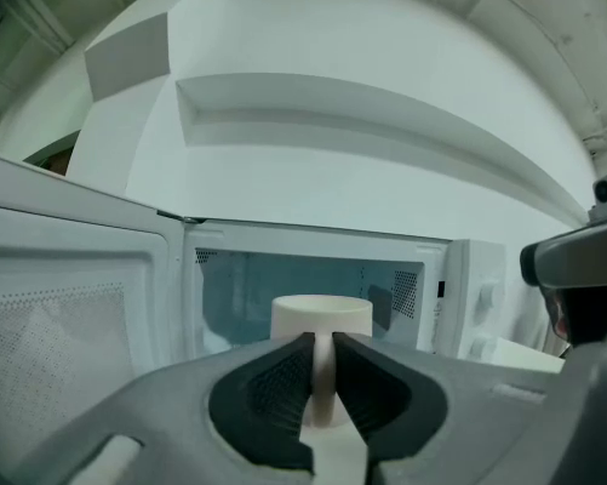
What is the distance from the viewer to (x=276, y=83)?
1.476ft

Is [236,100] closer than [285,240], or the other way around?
[285,240]

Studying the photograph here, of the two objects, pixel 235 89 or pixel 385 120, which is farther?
pixel 385 120

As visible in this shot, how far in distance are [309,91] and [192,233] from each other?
55.7 centimetres

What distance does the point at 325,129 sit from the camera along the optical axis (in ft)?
1.877

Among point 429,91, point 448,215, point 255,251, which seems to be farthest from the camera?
point 448,215

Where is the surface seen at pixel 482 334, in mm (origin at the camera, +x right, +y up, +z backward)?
(245, -130, -167)

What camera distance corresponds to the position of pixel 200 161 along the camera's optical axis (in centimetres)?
56.0

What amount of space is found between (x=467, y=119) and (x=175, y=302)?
0.904 meters

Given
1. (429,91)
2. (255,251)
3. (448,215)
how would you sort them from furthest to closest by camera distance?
(448,215) > (429,91) > (255,251)

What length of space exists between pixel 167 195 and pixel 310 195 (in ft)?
1.472

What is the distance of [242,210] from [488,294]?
1.959ft

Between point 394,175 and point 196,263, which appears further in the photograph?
point 394,175

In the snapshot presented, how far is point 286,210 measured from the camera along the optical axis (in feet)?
1.815

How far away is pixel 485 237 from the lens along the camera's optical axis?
1.852 feet

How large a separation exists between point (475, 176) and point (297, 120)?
2.617ft

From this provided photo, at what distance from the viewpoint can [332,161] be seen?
56.6 centimetres

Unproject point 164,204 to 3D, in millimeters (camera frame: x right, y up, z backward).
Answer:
(-426, 114, -492)

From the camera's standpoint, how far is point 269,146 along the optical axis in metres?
0.566

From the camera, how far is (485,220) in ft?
1.869

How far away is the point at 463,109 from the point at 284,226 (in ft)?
2.585

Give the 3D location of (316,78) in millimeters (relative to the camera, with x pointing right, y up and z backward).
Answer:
(25, 471, -420)

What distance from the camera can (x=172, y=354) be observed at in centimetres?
17.1
